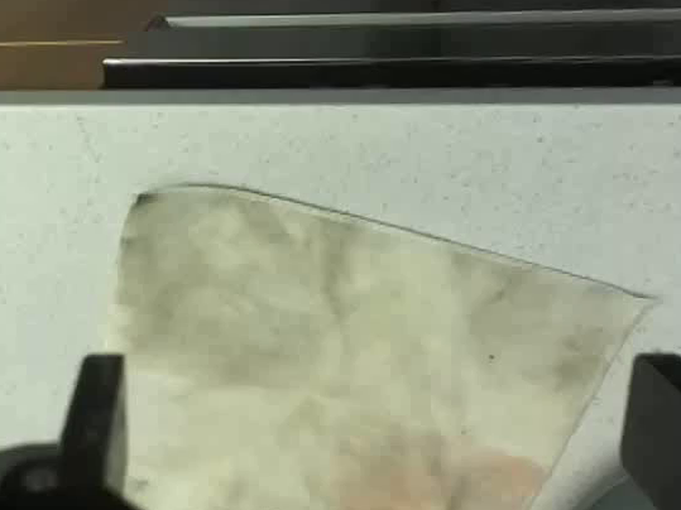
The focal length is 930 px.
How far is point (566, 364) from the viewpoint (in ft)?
1.830

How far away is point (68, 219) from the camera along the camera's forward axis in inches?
20.70

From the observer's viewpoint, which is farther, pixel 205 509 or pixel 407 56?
pixel 205 509

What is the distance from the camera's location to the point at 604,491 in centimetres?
58.7

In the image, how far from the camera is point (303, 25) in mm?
617

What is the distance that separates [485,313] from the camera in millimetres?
545

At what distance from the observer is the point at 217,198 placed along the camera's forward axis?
0.518m

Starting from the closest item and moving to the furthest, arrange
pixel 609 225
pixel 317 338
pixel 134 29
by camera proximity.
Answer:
pixel 609 225, pixel 317 338, pixel 134 29

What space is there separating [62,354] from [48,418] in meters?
0.055

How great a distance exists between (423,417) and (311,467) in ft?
0.271

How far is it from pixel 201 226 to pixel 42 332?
132mm

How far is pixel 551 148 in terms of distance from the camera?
49.7 cm

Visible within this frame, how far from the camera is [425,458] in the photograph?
59.3cm

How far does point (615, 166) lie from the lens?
50.1cm

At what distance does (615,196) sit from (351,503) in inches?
10.09

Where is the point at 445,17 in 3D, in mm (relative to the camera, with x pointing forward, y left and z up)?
(623, -66, 155)

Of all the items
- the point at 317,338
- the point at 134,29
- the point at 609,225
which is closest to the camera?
the point at 609,225

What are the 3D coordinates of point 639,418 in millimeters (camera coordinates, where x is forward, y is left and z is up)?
(165, -49, -28)

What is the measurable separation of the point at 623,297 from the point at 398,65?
0.583 feet

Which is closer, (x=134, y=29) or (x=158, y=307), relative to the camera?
(x=158, y=307)

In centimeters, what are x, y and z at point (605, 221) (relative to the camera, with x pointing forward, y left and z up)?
(51.6, -13.6, 1.7)

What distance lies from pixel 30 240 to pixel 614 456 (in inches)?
14.65
